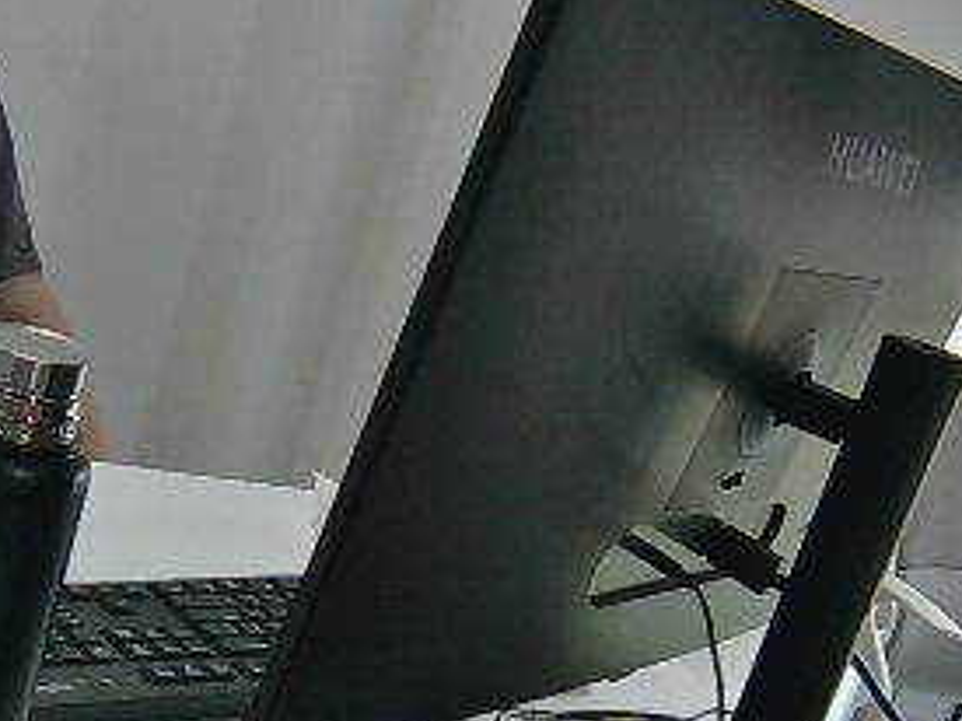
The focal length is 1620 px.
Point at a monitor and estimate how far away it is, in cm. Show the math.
Pixel: (722, 194)
Endpoints: (540, 695), (813, 12)
Apparent span = sqrt((813 - 540)^2 + (695 - 12)^2) = 736 px
Actual span: about 31.1 cm
Distance = focal length * actual span / apparent span = 1620 * 31.1 / 736 = 68.5 cm
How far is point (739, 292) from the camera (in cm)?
67.4
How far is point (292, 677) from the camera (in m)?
0.596
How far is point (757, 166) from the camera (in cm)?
63.7
